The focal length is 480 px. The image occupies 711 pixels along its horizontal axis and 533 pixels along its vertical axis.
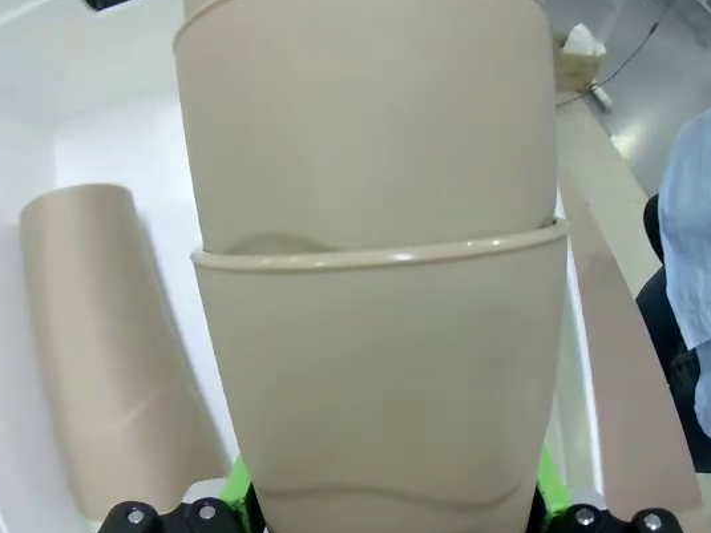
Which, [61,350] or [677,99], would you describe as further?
[677,99]

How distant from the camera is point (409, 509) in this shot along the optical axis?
0.072m

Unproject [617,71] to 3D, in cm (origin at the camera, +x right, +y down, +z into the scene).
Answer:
(142.4, -108.7, 217.2)

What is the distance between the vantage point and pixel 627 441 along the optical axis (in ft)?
1.284

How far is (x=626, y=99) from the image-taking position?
2.050m

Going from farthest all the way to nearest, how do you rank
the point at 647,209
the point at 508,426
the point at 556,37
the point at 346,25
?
the point at 556,37 > the point at 647,209 > the point at 508,426 > the point at 346,25

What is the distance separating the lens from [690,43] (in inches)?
99.83

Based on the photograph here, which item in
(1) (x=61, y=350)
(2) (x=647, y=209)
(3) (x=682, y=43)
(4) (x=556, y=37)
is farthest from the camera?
(3) (x=682, y=43)

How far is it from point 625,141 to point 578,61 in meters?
0.420

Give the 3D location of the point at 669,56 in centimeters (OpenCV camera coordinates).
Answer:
(199.1, -137.2, 235.8)

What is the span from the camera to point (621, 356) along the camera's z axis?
436 mm

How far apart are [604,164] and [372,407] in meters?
2.060

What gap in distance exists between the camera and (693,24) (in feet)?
8.944

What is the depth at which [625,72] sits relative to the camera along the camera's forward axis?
7.141ft

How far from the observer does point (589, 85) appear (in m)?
1.978

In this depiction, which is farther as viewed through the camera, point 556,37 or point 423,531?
point 556,37

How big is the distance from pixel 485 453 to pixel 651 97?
2728 millimetres

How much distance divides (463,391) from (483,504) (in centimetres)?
2.8

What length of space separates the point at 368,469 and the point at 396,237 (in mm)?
37

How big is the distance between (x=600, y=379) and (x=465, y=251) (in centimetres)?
44.9

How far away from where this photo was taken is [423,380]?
0.203ft

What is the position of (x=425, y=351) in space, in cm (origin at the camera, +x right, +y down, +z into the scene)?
(0.9, 1.1, 6.0)
